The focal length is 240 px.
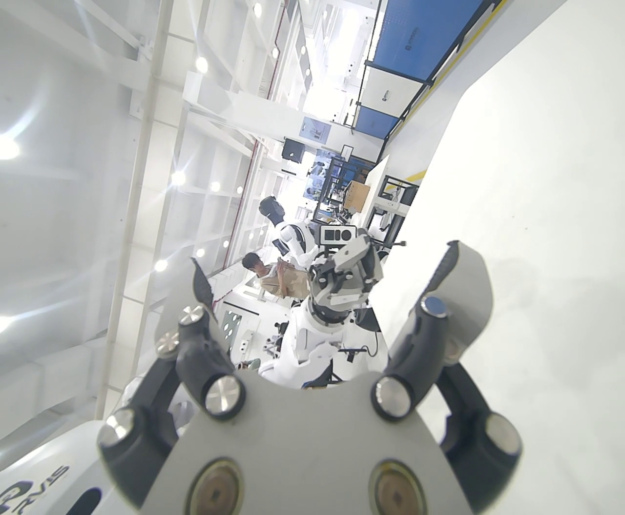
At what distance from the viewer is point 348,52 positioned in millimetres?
4452

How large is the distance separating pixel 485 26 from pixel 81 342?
19.980 ft

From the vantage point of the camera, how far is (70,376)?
3.043 metres

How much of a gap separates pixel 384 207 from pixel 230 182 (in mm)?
3919

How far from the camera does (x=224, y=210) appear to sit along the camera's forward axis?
182.76 inches

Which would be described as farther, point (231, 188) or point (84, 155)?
point (231, 188)

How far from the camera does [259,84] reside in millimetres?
4223

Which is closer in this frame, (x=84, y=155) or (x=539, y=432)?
(x=539, y=432)

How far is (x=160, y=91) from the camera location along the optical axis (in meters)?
2.811

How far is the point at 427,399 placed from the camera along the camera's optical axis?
0.286 metres

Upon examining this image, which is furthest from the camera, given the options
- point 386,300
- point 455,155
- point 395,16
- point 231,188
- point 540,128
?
point 231,188

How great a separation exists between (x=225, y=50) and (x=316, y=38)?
222.8cm

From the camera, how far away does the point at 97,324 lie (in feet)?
10.633

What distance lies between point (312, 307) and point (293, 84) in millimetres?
5914

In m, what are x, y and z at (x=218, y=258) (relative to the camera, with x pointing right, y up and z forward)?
(-2.330, -0.299, 5.181)

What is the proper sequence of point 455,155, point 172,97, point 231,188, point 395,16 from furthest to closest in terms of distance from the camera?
point 231,188
point 172,97
point 395,16
point 455,155

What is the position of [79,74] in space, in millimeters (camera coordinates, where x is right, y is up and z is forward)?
(-2433, 1741, 2189)

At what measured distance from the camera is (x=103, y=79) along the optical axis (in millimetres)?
2384

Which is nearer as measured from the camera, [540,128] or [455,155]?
[540,128]

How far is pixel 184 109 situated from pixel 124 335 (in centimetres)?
345.7

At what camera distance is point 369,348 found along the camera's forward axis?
2570mm

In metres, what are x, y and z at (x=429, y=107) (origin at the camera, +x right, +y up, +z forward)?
(1.472, 1.802, 2.868)

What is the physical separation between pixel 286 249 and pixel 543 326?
6.011 feet
